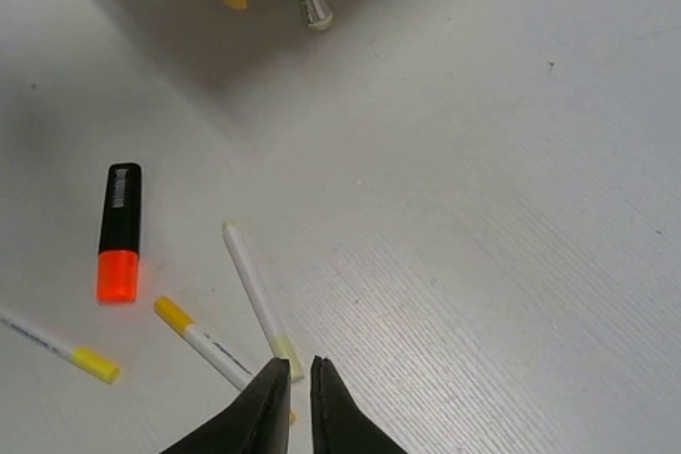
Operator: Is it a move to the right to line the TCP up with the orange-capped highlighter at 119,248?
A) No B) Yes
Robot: A
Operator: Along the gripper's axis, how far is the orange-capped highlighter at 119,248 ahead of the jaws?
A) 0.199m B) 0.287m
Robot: A
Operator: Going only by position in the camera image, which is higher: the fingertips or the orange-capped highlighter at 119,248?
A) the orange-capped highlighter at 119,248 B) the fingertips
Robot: A
